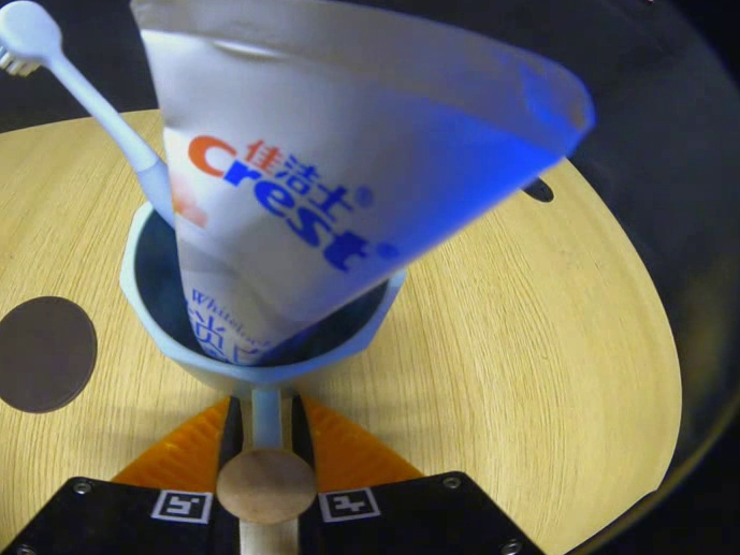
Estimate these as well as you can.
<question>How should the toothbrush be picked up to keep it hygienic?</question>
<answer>By its handle, not the bristles</answer>
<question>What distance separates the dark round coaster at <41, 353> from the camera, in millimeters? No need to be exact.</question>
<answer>About 121 mm.</answer>
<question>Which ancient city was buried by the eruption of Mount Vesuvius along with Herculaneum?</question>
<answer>Pompeii</answer>
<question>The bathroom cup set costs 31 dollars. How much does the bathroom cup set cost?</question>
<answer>The bathroom cup set costs 31 dollars.</answer>
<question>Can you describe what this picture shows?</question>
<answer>A gripper is at a light blue cup holding a Crest tube and a toothbrush on a round wood-grain table, with a dark round disc to the left.</answer>
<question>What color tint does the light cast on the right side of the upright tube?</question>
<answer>Bright blue</answer>
